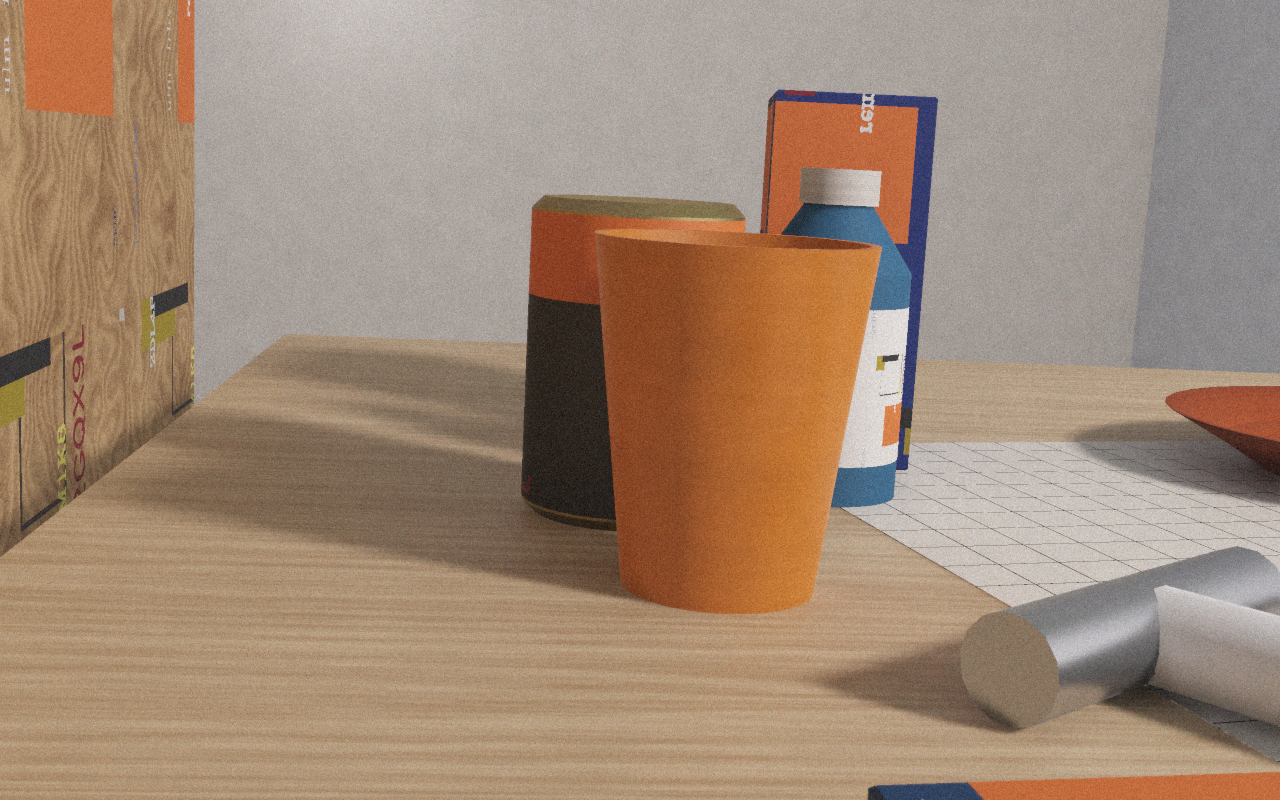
closest between the cup @ (728, 407) and the spot at pixel (605, 545): The cup @ (728, 407)
estimated 3D distance, the spot at pixel (927, 477) to the spot at pixel (1277, 145): 3.55 m
camera-to-spot at pixel (520, 280) distance: 3.61 m
the spot at pixel (927, 316) distance to camera: 4.03 m
camera distance difference the spot at pixel (1277, 145) vs the spot at pixel (927, 477): 3.14 m
the spot at pixel (526, 728) / the cup @ (728, 407) distance: 0.11 m
